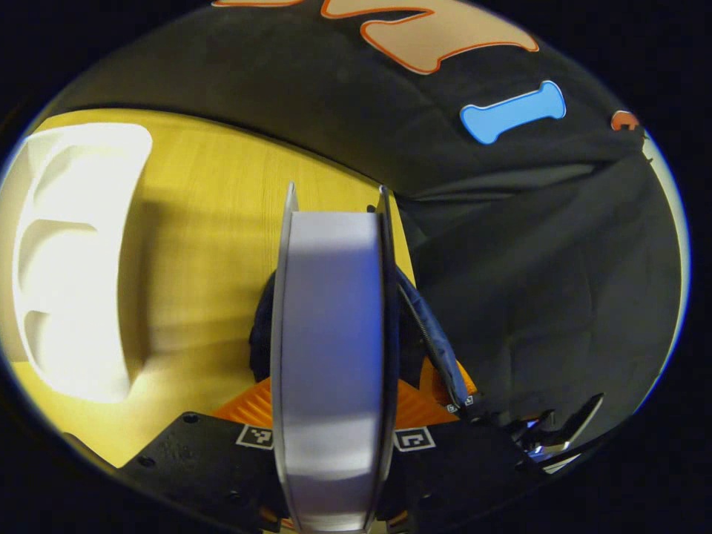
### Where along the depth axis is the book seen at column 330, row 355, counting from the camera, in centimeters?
6.7

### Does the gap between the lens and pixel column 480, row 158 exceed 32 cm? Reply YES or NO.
YES.

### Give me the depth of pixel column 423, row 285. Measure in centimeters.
90.2

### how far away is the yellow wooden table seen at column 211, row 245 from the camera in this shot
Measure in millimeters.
296

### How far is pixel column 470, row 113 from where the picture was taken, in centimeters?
31.5

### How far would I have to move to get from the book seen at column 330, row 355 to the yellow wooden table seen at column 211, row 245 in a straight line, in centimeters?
31.1

